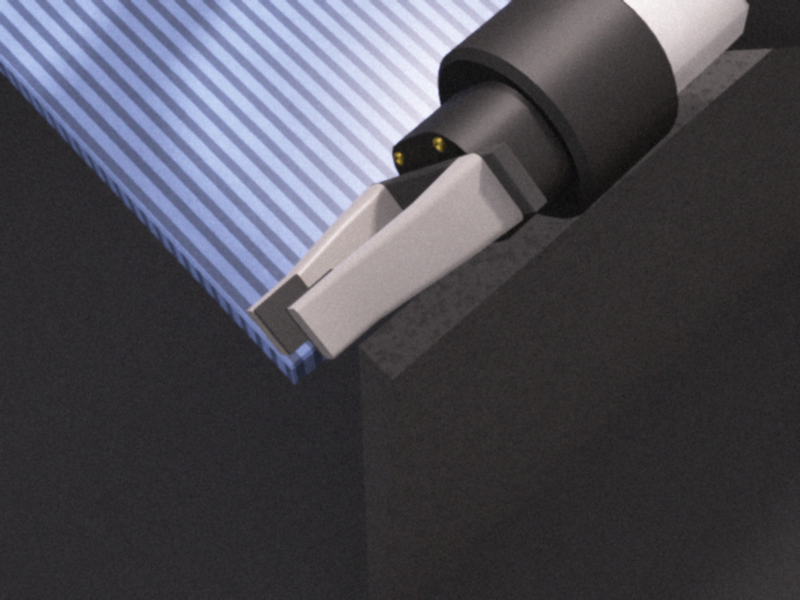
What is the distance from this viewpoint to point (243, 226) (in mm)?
712

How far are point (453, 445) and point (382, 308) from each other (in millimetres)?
342

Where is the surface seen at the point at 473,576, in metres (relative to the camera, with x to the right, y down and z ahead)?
(0.078, 0.295, 1.236)

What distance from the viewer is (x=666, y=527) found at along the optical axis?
1.26 m

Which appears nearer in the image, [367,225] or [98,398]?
[367,225]

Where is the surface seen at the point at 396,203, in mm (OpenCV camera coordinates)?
(-1, -35, 421)

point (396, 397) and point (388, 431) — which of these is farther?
point (388, 431)

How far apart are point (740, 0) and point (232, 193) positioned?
0.38 metres

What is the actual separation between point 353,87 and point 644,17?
0.38 m

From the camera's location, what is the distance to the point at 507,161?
1.124 ft

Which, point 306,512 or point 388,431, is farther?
point 306,512

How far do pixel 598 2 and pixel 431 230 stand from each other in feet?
0.34

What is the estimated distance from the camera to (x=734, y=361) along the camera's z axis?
133.8 centimetres

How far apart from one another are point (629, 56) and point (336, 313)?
0.13 metres

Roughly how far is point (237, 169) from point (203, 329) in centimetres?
63.8

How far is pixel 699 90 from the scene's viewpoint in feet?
1.72

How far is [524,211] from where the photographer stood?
350 millimetres

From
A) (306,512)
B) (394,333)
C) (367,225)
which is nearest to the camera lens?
(367,225)

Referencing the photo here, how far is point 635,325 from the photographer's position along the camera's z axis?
0.88 m

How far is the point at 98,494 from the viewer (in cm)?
126.3

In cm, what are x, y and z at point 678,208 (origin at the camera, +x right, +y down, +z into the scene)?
(15.7, -5.2, 65.4)

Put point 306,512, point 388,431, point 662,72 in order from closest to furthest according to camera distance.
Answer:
point 662,72
point 388,431
point 306,512

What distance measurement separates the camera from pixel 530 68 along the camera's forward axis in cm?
37.3
